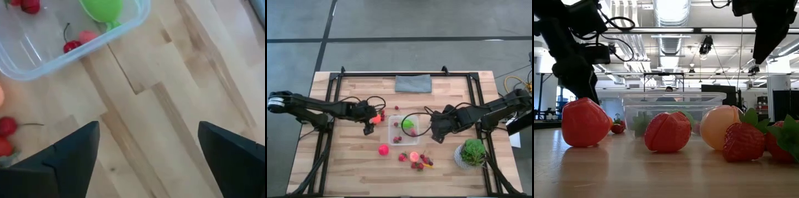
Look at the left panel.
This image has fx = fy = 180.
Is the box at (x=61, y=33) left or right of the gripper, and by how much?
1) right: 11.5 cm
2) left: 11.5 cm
2) left: 11.5 cm
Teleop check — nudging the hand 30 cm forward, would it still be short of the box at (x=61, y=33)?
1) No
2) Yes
1) No
